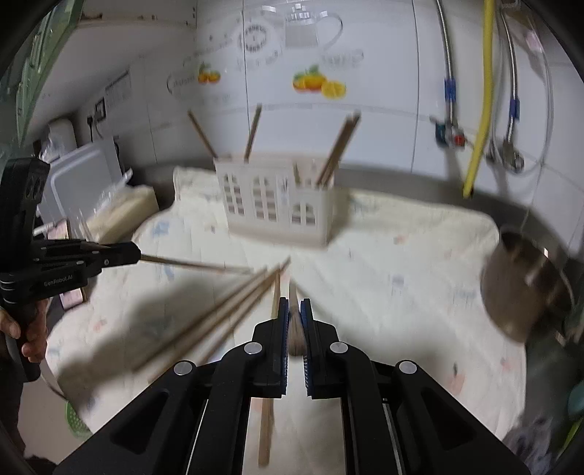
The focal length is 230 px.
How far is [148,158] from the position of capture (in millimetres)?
547

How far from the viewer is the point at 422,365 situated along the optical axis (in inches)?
7.44

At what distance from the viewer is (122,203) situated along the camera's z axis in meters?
0.463

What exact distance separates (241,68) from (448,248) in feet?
1.761

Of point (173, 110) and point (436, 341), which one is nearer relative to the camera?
point (436, 341)

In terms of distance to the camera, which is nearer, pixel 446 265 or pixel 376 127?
pixel 446 265

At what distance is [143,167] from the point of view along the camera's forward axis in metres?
0.555

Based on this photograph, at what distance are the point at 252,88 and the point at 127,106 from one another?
1.490 ft

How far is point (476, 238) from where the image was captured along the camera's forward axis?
33.0 cm

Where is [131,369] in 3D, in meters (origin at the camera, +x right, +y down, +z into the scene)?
(-0.191, 0.144, 0.188)

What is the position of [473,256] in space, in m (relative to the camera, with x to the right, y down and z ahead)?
(0.344, 0.015, 0.323)

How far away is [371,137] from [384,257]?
21.8 cm

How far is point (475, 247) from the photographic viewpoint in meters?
0.329

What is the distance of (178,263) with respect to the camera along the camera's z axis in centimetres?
33.6

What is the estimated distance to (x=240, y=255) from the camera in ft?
1.190

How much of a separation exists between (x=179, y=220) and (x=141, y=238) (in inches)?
3.80

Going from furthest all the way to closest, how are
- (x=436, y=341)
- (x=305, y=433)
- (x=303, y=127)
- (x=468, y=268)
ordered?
(x=303, y=127) > (x=468, y=268) > (x=436, y=341) > (x=305, y=433)

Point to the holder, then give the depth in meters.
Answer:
[277, 204], 0.337 meters
